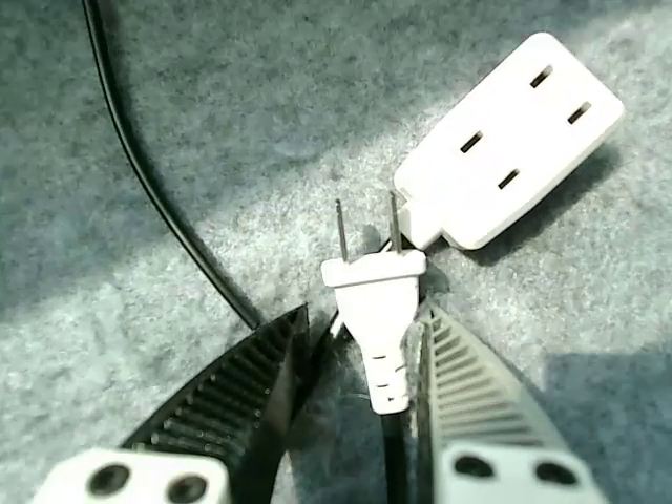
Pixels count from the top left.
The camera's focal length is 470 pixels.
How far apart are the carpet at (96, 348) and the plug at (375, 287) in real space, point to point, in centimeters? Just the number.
7.5
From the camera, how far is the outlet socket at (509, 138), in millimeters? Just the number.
110
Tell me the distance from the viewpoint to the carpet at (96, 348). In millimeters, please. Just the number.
124
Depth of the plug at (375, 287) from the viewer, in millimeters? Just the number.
113
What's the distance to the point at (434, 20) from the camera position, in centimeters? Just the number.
13.2
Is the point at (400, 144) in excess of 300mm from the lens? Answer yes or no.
no
